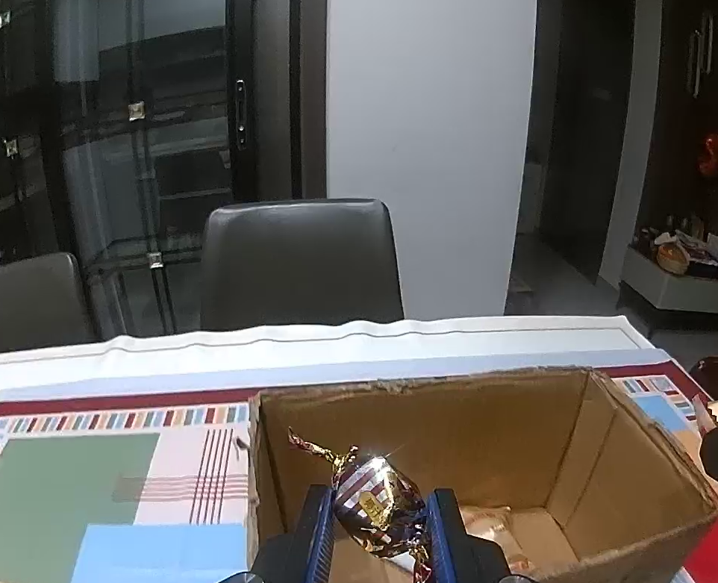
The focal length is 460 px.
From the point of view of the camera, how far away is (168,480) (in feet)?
1.235

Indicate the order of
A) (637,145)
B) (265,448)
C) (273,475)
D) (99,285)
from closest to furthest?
(265,448) < (273,475) < (99,285) < (637,145)

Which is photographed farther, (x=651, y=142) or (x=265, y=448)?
(x=651, y=142)

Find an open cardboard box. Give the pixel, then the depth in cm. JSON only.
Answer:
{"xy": [632, 467], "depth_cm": 23.7}

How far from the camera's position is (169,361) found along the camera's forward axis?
22.22 inches

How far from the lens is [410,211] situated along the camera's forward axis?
1343mm

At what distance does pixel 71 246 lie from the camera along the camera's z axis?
136.5 centimetres

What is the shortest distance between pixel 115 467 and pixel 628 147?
277.4cm

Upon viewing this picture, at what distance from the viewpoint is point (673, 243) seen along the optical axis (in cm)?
191.8

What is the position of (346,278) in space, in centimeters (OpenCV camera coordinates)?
(-2.3, -2.4, 86.8)

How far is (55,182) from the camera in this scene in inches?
50.15

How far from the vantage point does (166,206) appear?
138.9 centimetres

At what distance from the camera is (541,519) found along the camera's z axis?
32.3 centimetres

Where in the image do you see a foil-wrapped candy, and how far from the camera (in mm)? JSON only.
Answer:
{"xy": [375, 501], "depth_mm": 103}

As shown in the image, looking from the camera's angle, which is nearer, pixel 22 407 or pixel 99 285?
pixel 22 407

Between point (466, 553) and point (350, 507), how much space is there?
0.034 m

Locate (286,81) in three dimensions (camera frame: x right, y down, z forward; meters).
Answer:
(-0.210, -0.622, 1.239)

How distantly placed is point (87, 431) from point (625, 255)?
2.592 meters

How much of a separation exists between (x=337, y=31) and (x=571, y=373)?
3.762 feet
